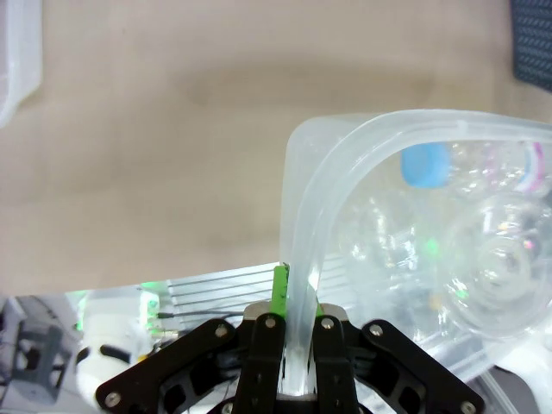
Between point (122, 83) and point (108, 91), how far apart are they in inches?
0.74

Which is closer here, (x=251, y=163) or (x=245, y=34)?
(x=245, y=34)

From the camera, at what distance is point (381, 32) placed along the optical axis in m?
0.33

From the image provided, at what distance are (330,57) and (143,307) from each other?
21.59 inches

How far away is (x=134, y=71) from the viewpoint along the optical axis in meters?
0.29

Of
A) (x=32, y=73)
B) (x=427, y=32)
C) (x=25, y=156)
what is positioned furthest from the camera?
(x=427, y=32)

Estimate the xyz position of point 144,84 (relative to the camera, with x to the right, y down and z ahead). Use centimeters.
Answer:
(-14.3, -13.7, 30.0)

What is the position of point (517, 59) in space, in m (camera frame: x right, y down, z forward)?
(0.410, -0.259, 0.371)

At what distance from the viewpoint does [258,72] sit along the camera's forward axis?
326mm

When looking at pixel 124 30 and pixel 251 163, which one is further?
pixel 251 163

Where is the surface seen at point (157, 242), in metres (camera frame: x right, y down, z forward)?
(-0.161, 0.042, 0.402)

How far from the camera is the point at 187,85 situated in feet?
1.03

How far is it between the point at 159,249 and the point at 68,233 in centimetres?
13.2

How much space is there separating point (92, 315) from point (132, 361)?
0.13 metres

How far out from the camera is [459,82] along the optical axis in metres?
0.39

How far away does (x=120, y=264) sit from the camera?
404mm

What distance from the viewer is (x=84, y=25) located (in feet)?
0.81

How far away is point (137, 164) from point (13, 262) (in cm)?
27.4

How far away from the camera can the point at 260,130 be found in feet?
1.18

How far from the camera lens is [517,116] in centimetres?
44.6

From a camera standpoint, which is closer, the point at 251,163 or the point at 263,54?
the point at 263,54

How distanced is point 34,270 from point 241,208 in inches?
13.30

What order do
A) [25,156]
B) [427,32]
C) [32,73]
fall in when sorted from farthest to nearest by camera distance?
[427,32] > [25,156] > [32,73]
